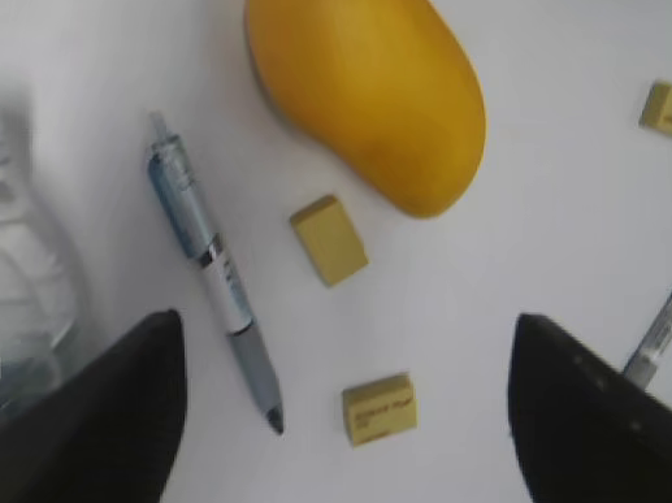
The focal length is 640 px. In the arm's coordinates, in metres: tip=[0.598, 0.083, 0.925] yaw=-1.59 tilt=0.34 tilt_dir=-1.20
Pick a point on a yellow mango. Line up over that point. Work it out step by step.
Yellow mango: at (360, 63)
Going straight down, the gripper lands at: (227, 183)
Offset right in the picture ~ 0.037 m
Offset up in the picture ~ 0.050 m
Picture right, in the arm's axes = (cos(yaw), sin(yaw)) = (cos(-1.59), sin(-1.59)) = (-0.019, -1.000)
Picture up, in the arm's axes = (-sin(yaw), cos(yaw)) = (1.000, -0.019)
Move = offset right * picture right + offset up * picture up = 0.037 * (-0.019, -1.000) + 0.050 * (1.000, -0.019) = (0.049, -0.038) m
Target = tip + move = (0.598, 0.083) + (0.049, -0.038) = (0.647, 0.045) m
Distance to move = sqrt(0.049**2 + (-0.038)**2) = 0.062 m
Lined up before the move (within 0.02 m)? 0.062 >= 0.02, so no
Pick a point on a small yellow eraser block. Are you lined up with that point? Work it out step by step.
Small yellow eraser block: at (323, 225)
Going straight down, the gripper lands at: (227, 183)
Offset right in the picture ~ 0.036 m
Offset up in the picture ~ -0.018 m
Picture right, in the arm's axes = (cos(yaw), sin(yaw)) = (cos(-1.59), sin(-1.59)) = (-0.019, -1.000)
Picture up, in the arm's axes = (-sin(yaw), cos(yaw)) = (1.000, -0.019)
Move = offset right * picture right + offset up * picture up = 0.036 * (-0.019, -1.000) + (-0.018) * (1.000, -0.019) = (-0.019, -0.036) m
Target = tip + move = (0.598, 0.083) + (-0.019, -0.036) = (0.579, 0.047) m
Distance to move = sqrt((-0.019)**2 + (-0.036)**2) = 0.041 m
Lined up (within 0.02 m)? 0.041 >= 0.02, so no
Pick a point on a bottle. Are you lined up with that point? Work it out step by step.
Bottle: at (1, 302)
Going straight down, the gripper lands at: (227, 183)
Offset right in the picture ~ -0.076 m
Offset up in the picture ~ -0.022 m
Picture right, in the arm's axes = (cos(yaw), sin(yaw)) = (cos(-1.59), sin(-1.59)) = (-0.019, -1.000)
Picture up, in the arm's axes = (-sin(yaw), cos(yaw)) = (1.000, -0.019)
Move = offset right * picture right + offset up * picture up = -0.076 * (-0.019, -1.000) + (-0.022) * (1.000, -0.019) = (-0.021, 0.076) m
Target = tip + move = (0.598, 0.083) + (-0.021, 0.076) = (0.577, 0.159) m
Distance to move = sqrt((-0.021)**2 + 0.076**2) = 0.079 m
Lined up (within 0.02 m)? 0.079 >= 0.02, so no
